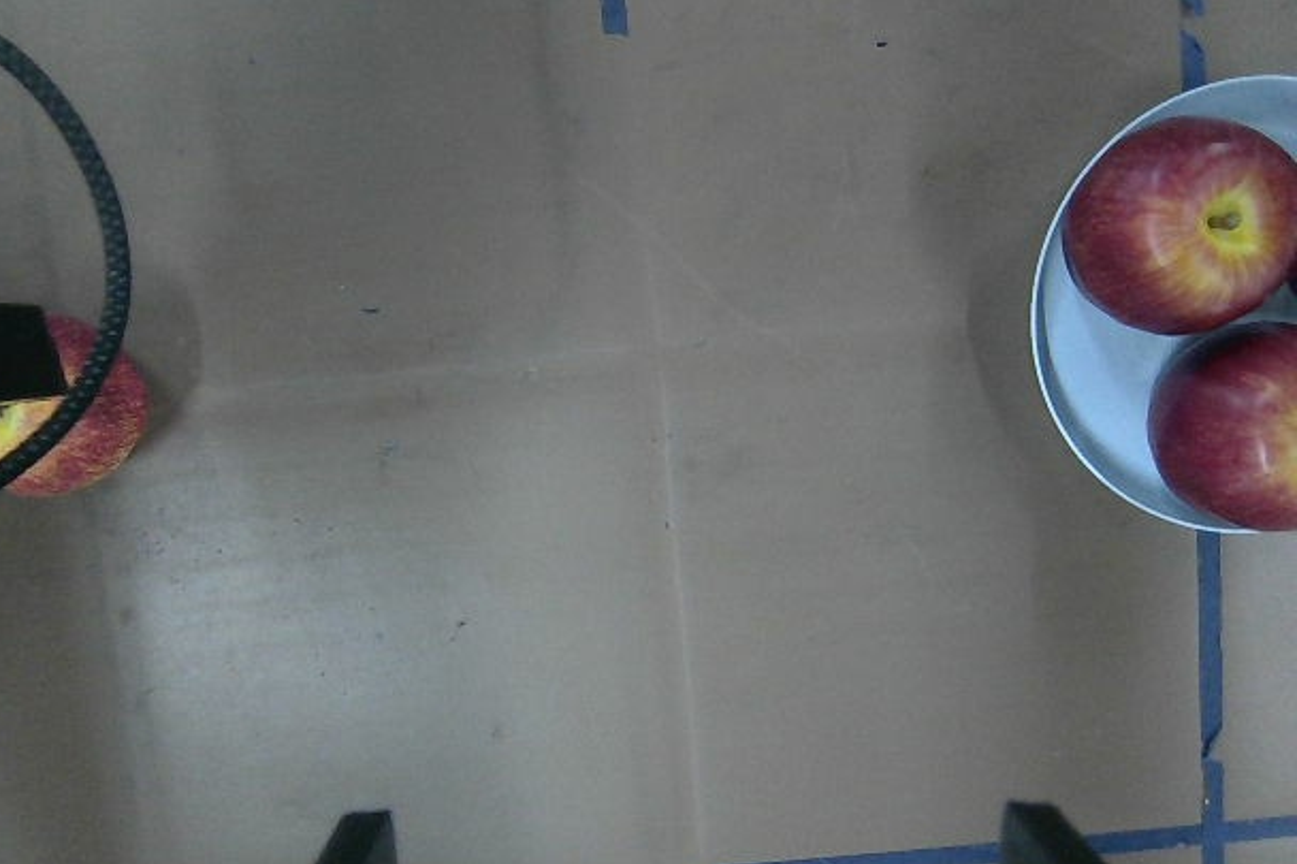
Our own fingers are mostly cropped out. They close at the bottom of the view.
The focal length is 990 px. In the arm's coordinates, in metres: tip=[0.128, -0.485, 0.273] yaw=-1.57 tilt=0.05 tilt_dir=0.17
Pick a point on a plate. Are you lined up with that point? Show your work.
Plate: at (1099, 365)
Going straight down, the gripper lands at: (657, 573)
Gap right in the picture ≈ 0.186 m
Gap up in the picture ≈ 0.086 m
Picture right, in the arm's axes = (cos(yaw), sin(yaw)) = (cos(-1.57), sin(-1.57)) = (0.001, -1.000)
Picture up, in the arm's axes = (-sin(yaw), cos(yaw)) = (1.000, 0.001)
Move = gap right * picture right + gap up * picture up = 0.186 * (0.001, -1.000) + 0.086 * (1.000, 0.001) = (0.086, -0.186) m
Target = tip + move = (0.128, -0.485) + (0.086, -0.186) = (0.214, -0.671) m
Distance to move = sqrt(0.086^2 + (-0.186)^2) = 0.205 m
Lined up (within 0.02 m)? 0.205 >= 0.02, so no
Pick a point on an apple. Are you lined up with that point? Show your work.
Apple: at (1180, 222)
Going straight down, the gripper lands at: (657, 573)
Gap right in the picture ≈ 0.183 m
Gap up in the picture ≈ 0.132 m
Picture right, in the arm's axes = (cos(yaw), sin(yaw)) = (cos(-1.57), sin(-1.57)) = (0.001, -1.000)
Picture up, in the arm's axes = (-sin(yaw), cos(yaw)) = (1.000, 0.001)
Move = gap right * picture right + gap up * picture up = 0.183 * (0.001, -1.000) + 0.132 * (1.000, 0.001) = (0.132, -0.183) m
Target = tip + move = (0.128, -0.485) + (0.132, -0.183) = (0.260, -0.668) m
Distance to move = sqrt(0.132^2 + (-0.183)^2) = 0.226 m
Lined up (within 0.02 m)? 0.226 >= 0.02, so no
